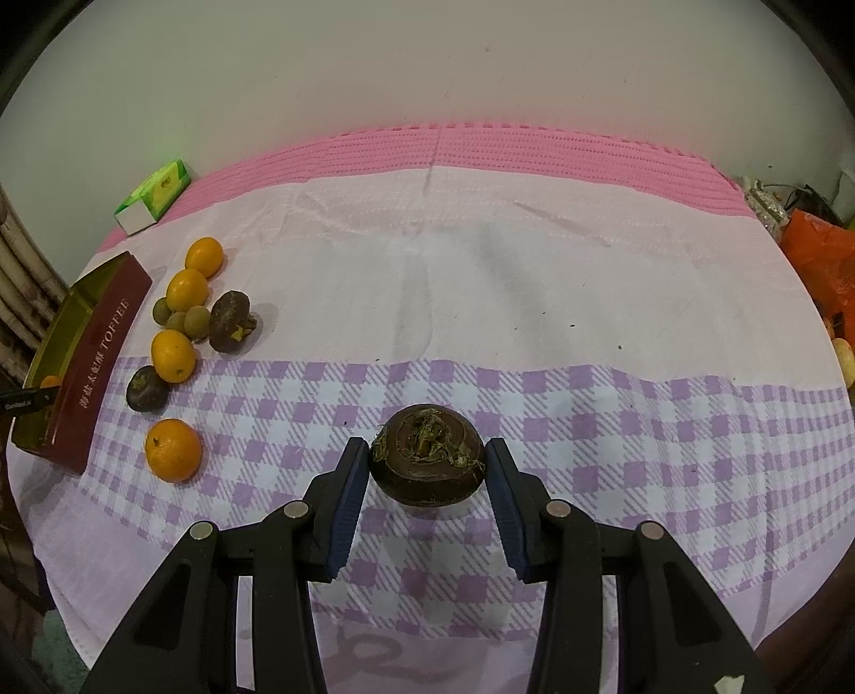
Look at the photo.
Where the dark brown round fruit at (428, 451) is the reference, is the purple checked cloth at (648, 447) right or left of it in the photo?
right

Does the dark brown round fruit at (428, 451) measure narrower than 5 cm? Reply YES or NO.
YES

